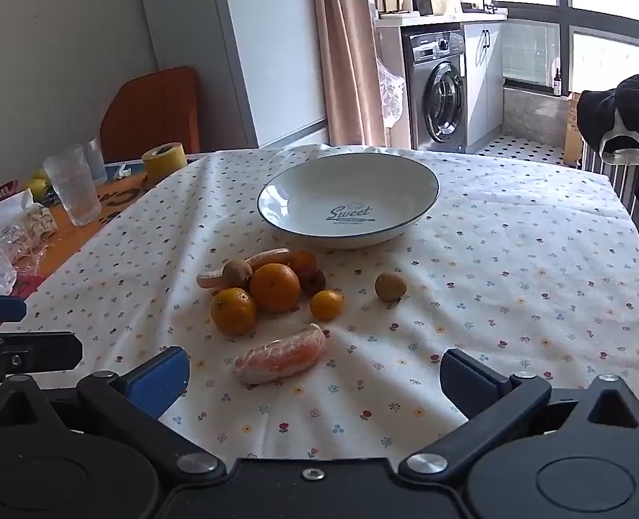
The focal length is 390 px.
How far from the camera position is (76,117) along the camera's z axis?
1.166 meters

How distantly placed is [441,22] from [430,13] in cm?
12.4

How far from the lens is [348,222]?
1.447 feet

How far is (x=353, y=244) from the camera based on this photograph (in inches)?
14.79

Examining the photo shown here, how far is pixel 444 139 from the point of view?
1965mm

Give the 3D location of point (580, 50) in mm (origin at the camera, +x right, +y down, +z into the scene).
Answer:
(1792, -1419, 1947)

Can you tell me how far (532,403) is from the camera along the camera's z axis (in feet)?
0.238

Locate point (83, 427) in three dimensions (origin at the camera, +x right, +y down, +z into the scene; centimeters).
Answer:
(-5.5, 4.0, 7.3)

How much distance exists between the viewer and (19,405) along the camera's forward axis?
0.065 meters

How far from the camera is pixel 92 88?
116.9 cm

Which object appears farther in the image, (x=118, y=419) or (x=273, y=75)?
(x=273, y=75)

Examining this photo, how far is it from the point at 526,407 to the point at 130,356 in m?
0.334

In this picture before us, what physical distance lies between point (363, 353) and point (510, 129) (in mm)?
2861

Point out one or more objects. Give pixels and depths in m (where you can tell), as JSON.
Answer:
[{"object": "peeled citrus segment", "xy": [281, 360], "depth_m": 0.277}, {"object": "table stand clear glasses", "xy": [73, 190]}, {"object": "yellow tape roll", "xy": [163, 161], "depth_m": 0.651}]

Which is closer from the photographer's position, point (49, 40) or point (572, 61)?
point (49, 40)

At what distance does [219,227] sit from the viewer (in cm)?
48.2

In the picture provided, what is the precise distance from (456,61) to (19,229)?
6.808 ft

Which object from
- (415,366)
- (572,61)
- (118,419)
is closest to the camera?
(118,419)
